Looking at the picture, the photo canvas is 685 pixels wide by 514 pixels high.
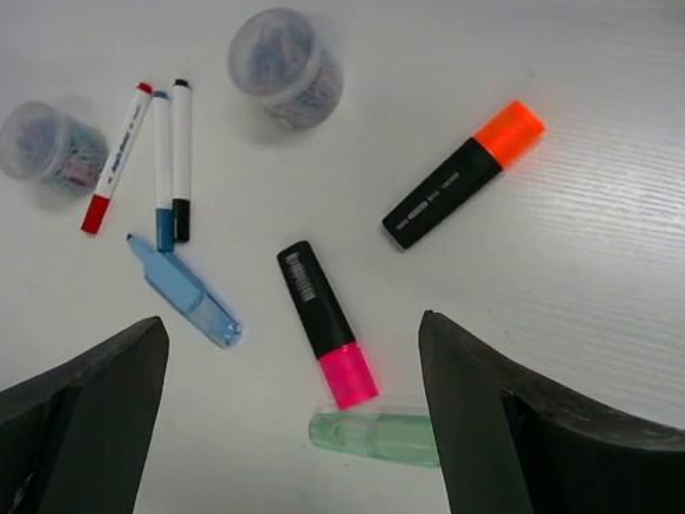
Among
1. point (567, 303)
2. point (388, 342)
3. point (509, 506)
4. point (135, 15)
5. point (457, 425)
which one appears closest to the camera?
point (509, 506)

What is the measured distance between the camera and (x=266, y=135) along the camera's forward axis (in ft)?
1.25

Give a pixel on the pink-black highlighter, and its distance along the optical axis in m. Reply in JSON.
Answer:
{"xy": [327, 324], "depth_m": 0.329}

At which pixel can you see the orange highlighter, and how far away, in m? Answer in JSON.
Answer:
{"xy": [464, 175], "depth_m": 0.321}

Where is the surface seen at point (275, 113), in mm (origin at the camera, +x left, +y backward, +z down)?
(43, -347, -91)

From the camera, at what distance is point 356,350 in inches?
12.81

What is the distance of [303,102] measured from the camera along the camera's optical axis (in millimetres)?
342

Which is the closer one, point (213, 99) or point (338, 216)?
point (338, 216)

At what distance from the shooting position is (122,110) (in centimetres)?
42.0

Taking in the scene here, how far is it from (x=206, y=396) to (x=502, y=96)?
0.27 meters

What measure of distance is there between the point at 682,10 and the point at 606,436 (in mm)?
335

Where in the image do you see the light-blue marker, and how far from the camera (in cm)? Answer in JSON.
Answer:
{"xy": [184, 289], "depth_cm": 36.6}

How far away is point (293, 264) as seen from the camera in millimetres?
344

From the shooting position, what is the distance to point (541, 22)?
0.34 meters

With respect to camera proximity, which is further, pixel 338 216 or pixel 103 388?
pixel 338 216

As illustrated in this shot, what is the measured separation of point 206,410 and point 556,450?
320 millimetres

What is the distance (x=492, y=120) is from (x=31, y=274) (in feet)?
1.18

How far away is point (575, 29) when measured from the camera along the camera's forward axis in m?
0.33

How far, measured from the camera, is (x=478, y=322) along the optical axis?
32.0cm

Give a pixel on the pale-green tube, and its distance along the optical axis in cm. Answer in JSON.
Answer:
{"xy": [375, 434], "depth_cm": 31.8}

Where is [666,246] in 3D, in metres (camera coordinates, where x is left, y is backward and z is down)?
(-0.172, -0.300, -0.006)

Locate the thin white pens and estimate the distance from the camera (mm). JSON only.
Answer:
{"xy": [117, 157], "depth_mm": 411}
